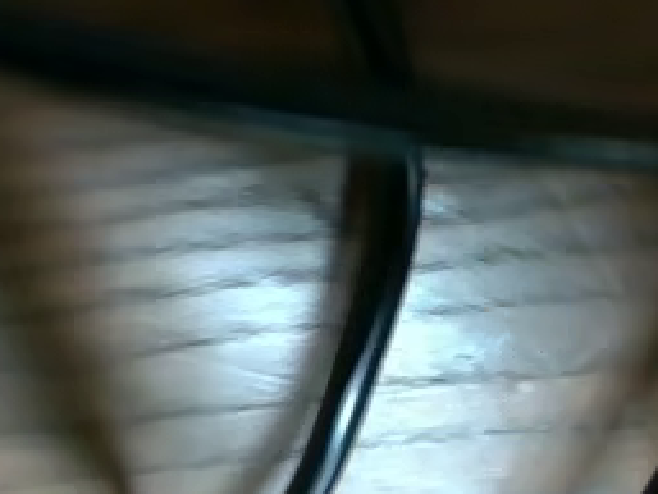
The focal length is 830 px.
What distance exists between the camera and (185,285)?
0.085 metres

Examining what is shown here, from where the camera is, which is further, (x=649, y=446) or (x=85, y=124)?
(x=649, y=446)

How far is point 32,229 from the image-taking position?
0.082 meters

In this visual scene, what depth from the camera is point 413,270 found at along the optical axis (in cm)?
8.4

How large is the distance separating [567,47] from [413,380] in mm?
40

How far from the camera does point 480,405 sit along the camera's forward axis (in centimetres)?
9.4

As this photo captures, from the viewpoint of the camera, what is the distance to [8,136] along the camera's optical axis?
7.6 cm

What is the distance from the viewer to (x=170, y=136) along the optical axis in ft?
0.251

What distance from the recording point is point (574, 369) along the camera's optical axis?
0.091 metres

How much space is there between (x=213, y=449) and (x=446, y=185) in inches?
1.69

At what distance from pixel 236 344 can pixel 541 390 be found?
35mm

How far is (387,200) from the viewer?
0.262 ft

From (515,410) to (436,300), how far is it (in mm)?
19

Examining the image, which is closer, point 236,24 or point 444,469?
point 236,24

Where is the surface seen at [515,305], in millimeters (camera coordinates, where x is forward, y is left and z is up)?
(87, -20, -6)

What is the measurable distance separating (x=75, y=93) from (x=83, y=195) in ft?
0.033

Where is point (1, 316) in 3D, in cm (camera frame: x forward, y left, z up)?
(8.7, 3.3, -0.7)

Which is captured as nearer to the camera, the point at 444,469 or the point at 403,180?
the point at 403,180

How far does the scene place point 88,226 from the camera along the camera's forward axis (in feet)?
0.267

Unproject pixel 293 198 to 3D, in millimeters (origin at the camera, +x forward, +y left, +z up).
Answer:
(80, 3, 4)

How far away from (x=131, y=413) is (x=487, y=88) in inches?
2.09
